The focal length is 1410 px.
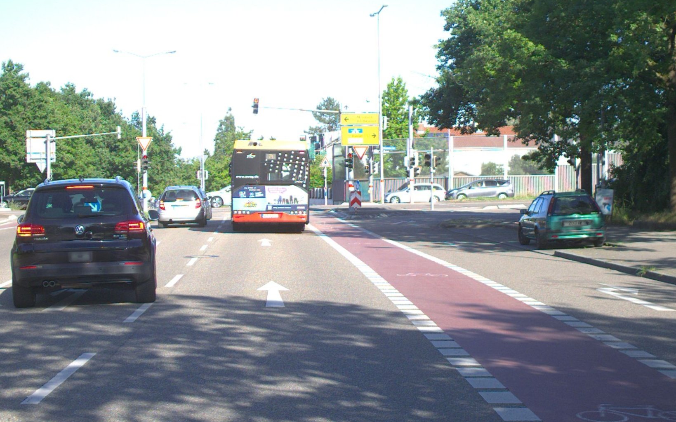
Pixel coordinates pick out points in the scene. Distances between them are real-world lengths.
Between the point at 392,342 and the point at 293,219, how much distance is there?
31.5m

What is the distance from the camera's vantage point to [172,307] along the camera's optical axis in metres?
18.0

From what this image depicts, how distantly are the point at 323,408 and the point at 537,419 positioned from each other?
1499 millimetres

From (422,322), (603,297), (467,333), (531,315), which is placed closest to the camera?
(467,333)

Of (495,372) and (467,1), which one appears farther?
(467,1)

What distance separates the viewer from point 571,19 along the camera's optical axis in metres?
42.1

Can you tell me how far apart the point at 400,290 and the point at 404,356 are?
25.4 feet

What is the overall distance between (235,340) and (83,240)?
3.78m

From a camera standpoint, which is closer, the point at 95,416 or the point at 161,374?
the point at 95,416

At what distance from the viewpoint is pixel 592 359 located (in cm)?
1296

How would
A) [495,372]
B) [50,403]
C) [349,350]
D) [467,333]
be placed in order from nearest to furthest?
[50,403], [495,372], [349,350], [467,333]

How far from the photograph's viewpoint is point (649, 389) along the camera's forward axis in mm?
11108

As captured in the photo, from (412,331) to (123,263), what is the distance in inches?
165

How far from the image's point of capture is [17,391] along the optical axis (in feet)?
35.2

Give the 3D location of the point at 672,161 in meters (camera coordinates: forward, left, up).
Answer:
(48.47, -11.42, 1.67)

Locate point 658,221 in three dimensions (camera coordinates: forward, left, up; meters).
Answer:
(42.56, -9.61, -0.31)

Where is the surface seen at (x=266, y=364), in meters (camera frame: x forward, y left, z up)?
(12.36, 0.63, -1.34)

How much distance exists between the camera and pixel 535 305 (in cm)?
1859

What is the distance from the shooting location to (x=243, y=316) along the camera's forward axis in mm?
16809

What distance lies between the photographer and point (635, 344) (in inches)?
560

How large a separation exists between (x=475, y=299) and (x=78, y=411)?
10.4 m

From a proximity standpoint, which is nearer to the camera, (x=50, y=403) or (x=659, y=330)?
(x=50, y=403)

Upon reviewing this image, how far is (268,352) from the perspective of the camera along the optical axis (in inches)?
518
